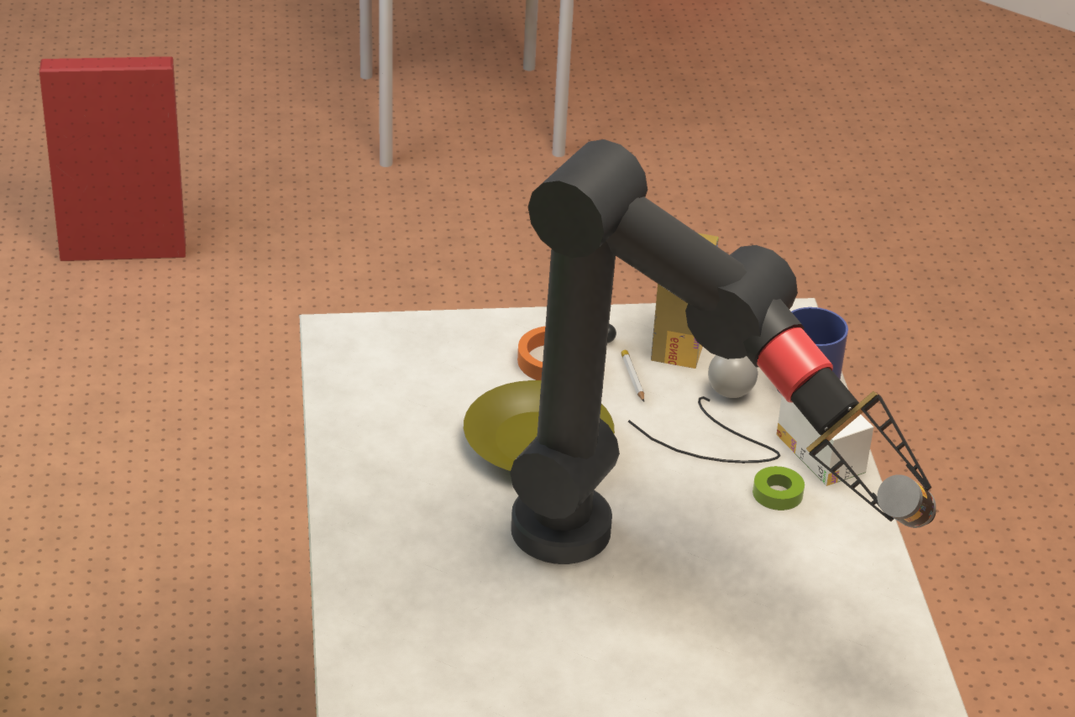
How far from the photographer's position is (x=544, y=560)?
2.64 metres

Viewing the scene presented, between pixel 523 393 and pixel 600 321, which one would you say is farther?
pixel 523 393

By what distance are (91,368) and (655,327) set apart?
151.0 cm

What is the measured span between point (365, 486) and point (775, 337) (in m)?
0.60

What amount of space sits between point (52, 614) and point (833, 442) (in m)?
1.46

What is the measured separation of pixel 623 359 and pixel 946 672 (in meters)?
0.68

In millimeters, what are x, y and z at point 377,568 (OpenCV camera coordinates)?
(-193, 254, 2622)

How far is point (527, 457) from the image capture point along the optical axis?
2575 millimetres

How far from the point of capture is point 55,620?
3538 mm

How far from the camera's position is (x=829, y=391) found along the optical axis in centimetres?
241.6

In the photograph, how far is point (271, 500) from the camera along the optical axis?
379.5cm

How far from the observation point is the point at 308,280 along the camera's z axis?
4330mm

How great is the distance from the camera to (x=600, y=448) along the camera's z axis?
260.3cm

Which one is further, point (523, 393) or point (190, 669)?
point (190, 669)

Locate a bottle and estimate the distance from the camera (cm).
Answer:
(906,501), 231.9 cm

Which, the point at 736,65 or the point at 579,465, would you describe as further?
the point at 736,65

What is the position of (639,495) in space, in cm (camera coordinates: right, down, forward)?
(12.9, 17.4, 275.0)

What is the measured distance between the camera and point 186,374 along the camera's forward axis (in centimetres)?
407.1
